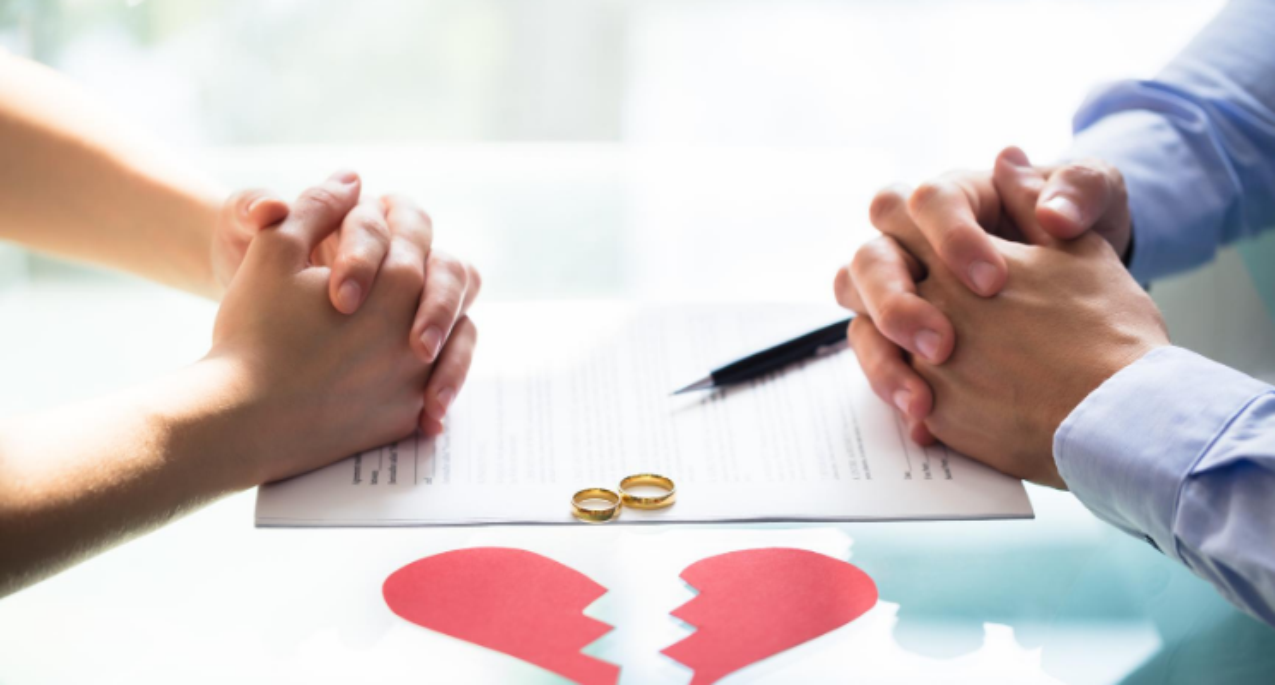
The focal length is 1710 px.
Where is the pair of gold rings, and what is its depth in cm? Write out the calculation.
Location: (622, 499)
Edge pixels: (571, 511), (676, 487)
Apparent size = sqrt((676 - 571)^2 + (511 - 487)^2) = 108 px
Real size: about 4.0 cm
Distance from the camera = focal length * real size / apparent size = 1710 * 4.0 / 108 = 63.3 cm
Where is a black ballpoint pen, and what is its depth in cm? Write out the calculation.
Location: (772, 358)
Edge pixels: (676, 394), (854, 317)
Apparent size = sqrt((854 - 676)^2 + (394 - 317)^2) = 194 px
Real size: about 8.3 cm
Distance from the camera = focal length * real size / apparent size = 1710 * 8.3 / 194 = 73.2 cm
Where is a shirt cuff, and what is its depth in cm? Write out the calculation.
Location: (1149, 437)
Edge pixels: (1089, 507), (1215, 362)
Apparent size = sqrt((1215 - 1089)^2 + (507 - 362)^2) = 192 px
Real size: about 6.9 cm
Distance from the camera = focal length * real size / apparent size = 1710 * 6.9 / 192 = 61.5 cm
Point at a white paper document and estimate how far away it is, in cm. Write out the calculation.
Location: (628, 427)
Edge pixels: (257, 495), (1018, 482)
Apparent size = sqrt((1018 - 257)^2 + (495 - 482)^2) = 761 px
Real size: about 30.2 cm
Distance from the camera = focal length * real size / apparent size = 1710 * 30.2 / 761 = 67.9 cm
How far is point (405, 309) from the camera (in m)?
0.696
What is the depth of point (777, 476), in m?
0.656
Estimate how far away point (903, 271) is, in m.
0.710
